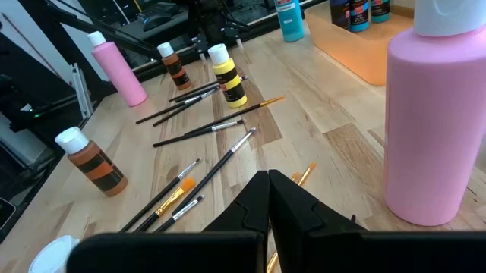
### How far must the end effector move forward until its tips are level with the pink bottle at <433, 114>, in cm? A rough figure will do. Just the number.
3

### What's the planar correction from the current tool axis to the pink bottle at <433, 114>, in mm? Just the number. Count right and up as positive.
+87, +22

